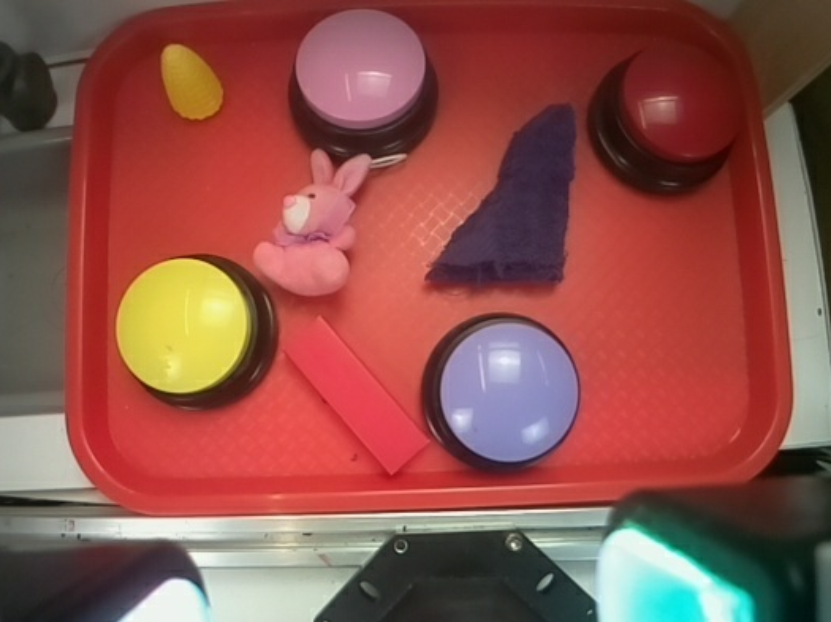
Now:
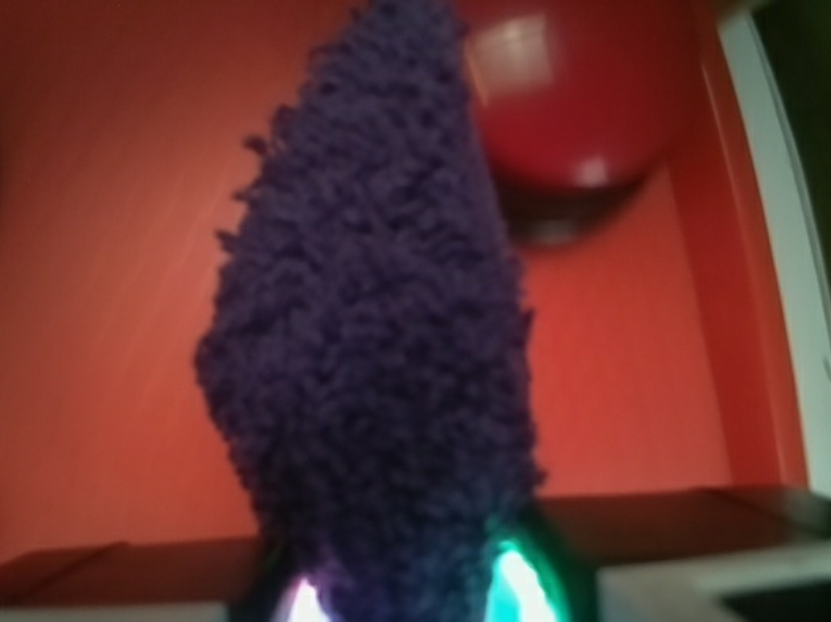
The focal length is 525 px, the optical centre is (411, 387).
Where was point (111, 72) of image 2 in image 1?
[486, 105]
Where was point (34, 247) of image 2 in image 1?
[441, 161]
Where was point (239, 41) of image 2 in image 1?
[537, 105]
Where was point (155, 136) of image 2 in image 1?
[497, 132]
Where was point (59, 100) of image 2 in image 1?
[464, 111]
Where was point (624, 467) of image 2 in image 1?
[678, 332]
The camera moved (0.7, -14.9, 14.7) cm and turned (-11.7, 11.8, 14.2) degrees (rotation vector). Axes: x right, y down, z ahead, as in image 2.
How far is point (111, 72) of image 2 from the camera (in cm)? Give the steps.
In image 1: (486, 105)
Lens distortion: too large to triangulate
Depth by eye ≈ 11.4 cm
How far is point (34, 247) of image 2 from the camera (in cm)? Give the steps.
In image 1: (441, 161)
Lens distortion: too large to triangulate
Depth by eye ≈ 11.5 cm
